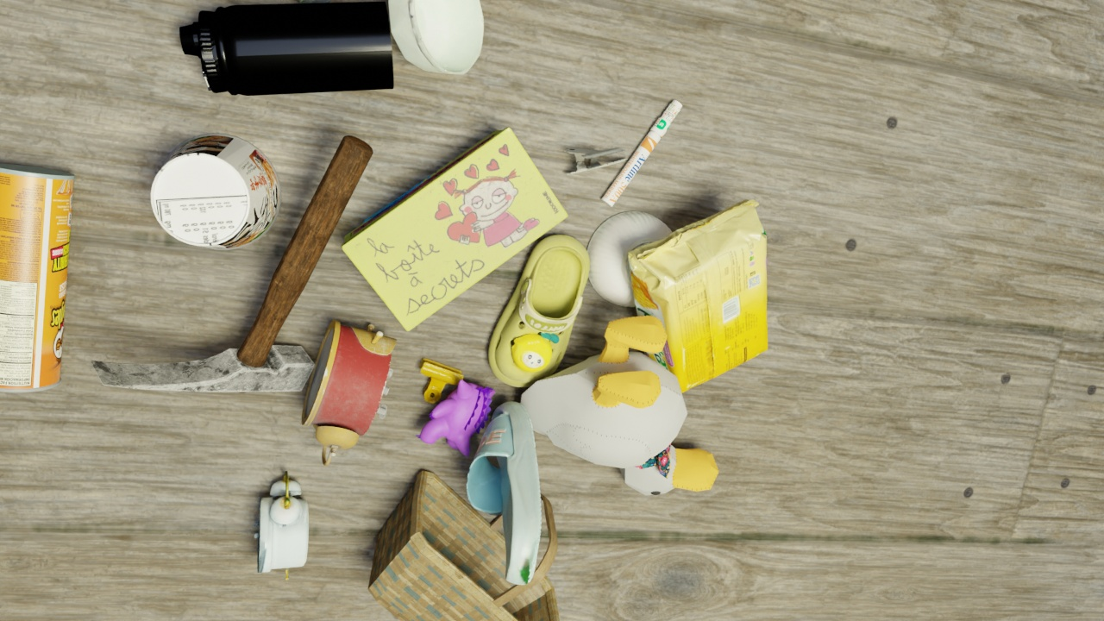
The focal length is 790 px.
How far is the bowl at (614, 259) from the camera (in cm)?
94.5
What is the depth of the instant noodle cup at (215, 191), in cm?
78.9
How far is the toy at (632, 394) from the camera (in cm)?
93.5
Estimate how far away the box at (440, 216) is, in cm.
87.5
